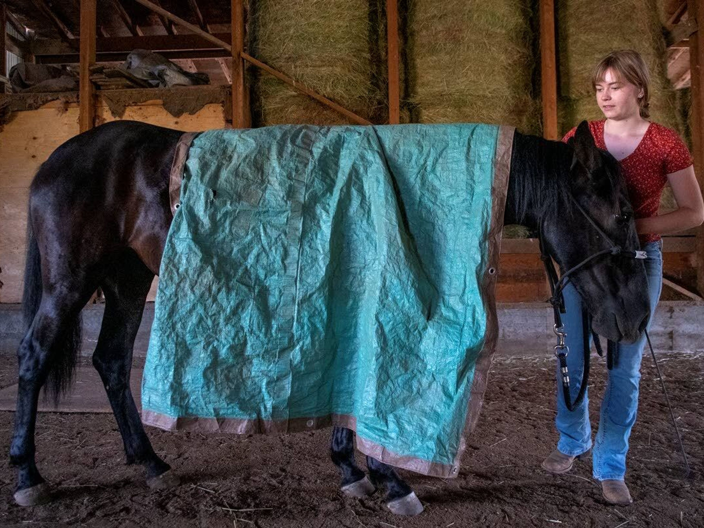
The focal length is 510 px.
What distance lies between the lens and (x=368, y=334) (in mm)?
1728

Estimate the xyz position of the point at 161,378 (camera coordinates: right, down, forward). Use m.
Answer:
(-0.67, 0.41, 1.80)

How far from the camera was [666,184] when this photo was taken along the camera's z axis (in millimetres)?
4049

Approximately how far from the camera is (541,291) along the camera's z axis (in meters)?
5.04

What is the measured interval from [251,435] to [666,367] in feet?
10.9

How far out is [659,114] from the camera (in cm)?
466

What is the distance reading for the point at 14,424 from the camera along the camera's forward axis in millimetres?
2323

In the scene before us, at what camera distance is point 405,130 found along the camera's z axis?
186cm

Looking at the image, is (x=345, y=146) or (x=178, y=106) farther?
(x=178, y=106)

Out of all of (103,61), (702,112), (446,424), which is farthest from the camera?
(103,61)

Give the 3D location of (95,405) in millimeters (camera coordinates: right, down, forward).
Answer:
(-1685, 928, 3360)

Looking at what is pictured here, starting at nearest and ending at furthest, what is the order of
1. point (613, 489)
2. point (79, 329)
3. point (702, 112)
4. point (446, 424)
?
1. point (446, 424)
2. point (613, 489)
3. point (79, 329)
4. point (702, 112)

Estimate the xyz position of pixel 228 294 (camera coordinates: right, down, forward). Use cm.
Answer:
(-44, 11, 182)

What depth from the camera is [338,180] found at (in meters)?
1.82

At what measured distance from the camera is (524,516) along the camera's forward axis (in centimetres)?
188

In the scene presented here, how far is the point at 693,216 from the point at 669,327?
314 cm

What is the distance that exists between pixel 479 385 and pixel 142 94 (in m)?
4.64

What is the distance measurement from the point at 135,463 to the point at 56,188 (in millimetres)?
1302

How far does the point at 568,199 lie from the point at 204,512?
181 cm

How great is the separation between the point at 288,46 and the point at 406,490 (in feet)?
13.2

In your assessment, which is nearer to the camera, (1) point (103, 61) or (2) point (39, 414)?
(2) point (39, 414)

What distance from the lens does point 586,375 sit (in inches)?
79.6
